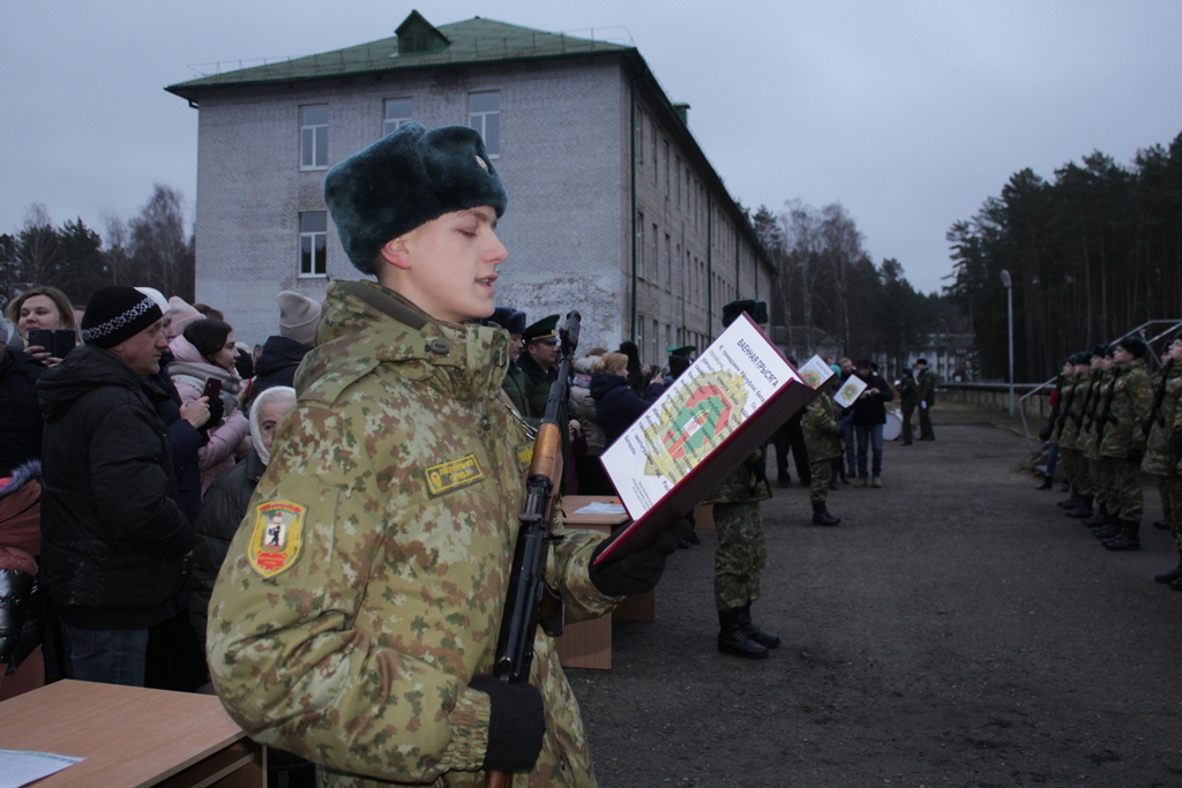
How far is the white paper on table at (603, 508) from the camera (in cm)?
609.0
